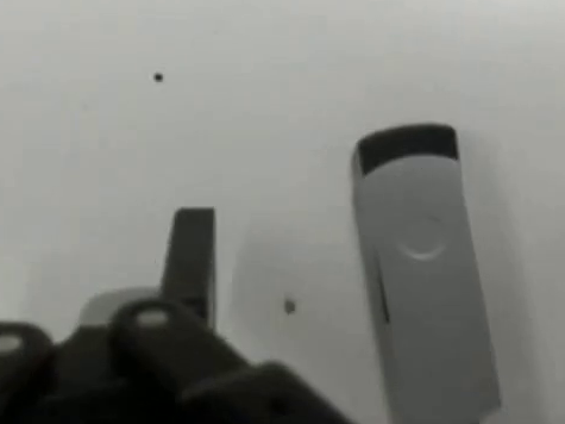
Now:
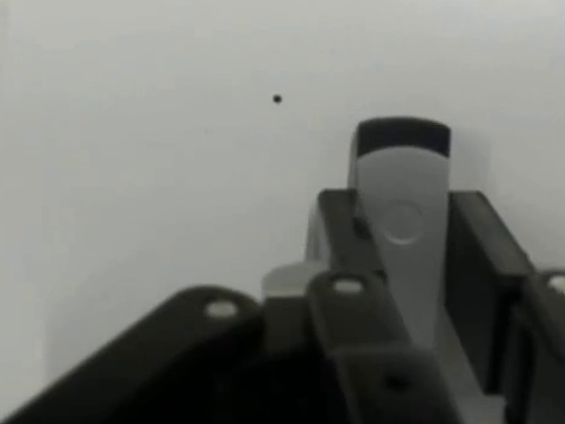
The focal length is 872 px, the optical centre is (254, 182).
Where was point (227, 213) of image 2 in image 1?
[105, 196]
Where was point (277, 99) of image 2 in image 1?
[159, 78]
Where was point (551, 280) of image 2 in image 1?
on the gripper
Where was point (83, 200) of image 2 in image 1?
out of view
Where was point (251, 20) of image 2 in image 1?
out of view
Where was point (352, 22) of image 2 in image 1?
[237, 0]
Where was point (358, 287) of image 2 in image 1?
on the gripper
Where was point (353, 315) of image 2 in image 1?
on the gripper
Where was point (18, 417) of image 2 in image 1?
on the gripper
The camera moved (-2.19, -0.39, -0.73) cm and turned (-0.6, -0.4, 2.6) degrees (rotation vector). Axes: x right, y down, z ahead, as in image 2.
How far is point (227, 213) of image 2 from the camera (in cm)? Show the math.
Same point in image 1: (105, 196)
Lens distortion: small
Without the rotation = (105, 196) rotated by (0.6, 0.4, -2.6) degrees = (112, 193)
Disparity in x = 112 - 227 = -115 px
Pixels from centre = 112 - 254 = -142 px
Depth = (focal length × move right - pixels from centre × move ahead) / disparity = (872 × (-2.19) - (-142) × (-0.73)) / (-115) = (-1909.68 - 103.66) / (-115) = -2013.34 / (-115) = 17.5 cm
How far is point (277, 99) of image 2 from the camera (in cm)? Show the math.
Same point in image 1: (159, 78)
Lens distortion: small
Without the rotation = (159, 78) rotated by (0.6, 0.4, -2.6) degrees = (160, 73)
Disparity in x = 160 - 277 = -117 px
Pixels from centre = 160 - 254 = -94 px
Depth = (focal length × move right - pixels from centre × move ahead) / disparity = (872 × (-2.19) - (-94) × (-0.73)) / (-117) = (-1909.68 - 68.62) / (-117) = -1978.3 / (-117) = 16.9 cm
